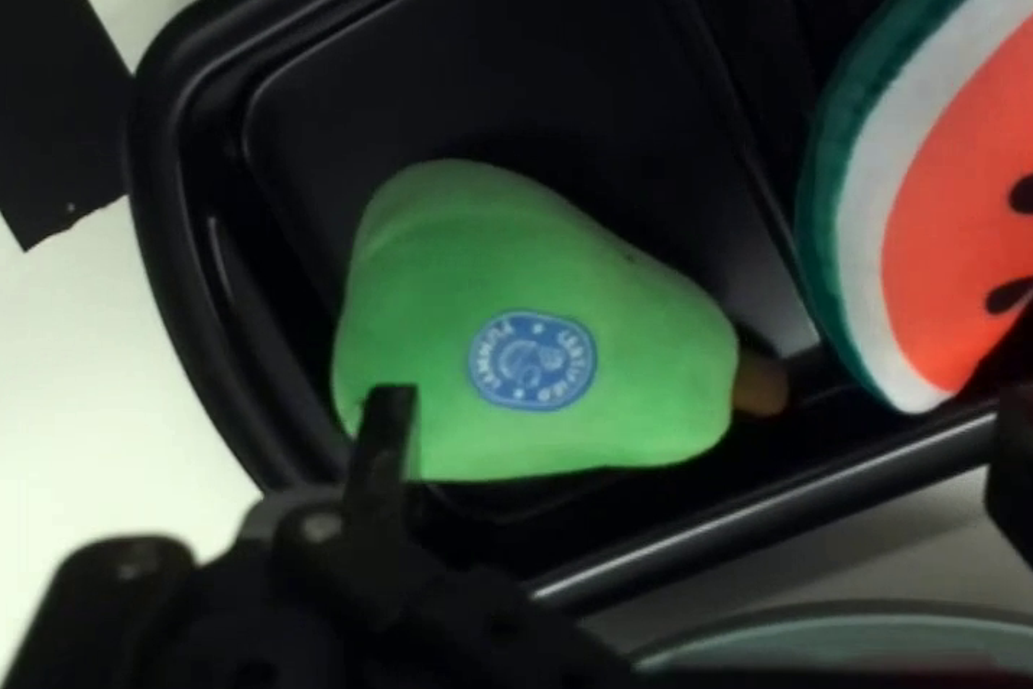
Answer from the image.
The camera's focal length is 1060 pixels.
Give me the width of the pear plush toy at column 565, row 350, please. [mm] The pear plush toy at column 565, row 350: about 73 mm.
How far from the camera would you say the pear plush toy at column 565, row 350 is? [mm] The depth is 179 mm.
